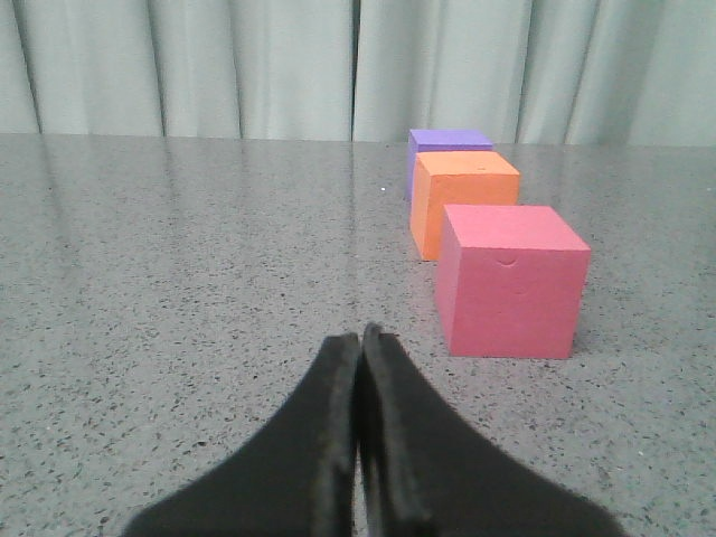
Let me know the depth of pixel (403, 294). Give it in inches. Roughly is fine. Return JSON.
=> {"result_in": 13}
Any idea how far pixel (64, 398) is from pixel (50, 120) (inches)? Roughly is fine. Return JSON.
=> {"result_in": 23}
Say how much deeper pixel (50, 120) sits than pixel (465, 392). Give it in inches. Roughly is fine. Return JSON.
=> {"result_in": 18}
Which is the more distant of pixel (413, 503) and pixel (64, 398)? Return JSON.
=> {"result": "pixel (64, 398)"}
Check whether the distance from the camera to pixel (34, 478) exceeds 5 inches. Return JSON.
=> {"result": true}
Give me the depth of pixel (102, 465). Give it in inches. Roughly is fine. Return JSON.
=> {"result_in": 8}
